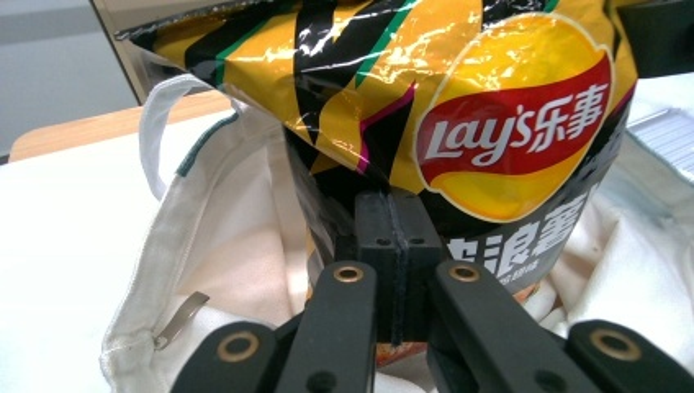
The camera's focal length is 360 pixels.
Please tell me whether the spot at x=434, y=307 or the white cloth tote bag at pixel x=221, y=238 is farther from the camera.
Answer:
The white cloth tote bag at pixel x=221, y=238.
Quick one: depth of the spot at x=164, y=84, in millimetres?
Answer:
176 mm.
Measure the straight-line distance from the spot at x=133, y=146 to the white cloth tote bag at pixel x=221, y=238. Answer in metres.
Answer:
0.201 m.
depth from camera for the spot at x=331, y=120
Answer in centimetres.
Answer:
11.4 cm.
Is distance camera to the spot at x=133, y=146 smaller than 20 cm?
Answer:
No.
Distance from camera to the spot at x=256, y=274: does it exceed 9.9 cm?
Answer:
Yes.
